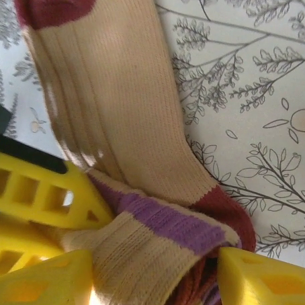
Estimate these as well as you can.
**If I want the fingers aimed exactly at the peach sock at pixel (117, 101), how do I shift them without going forward? Roughly is fine.**
18 millimetres left and 43 millimetres up

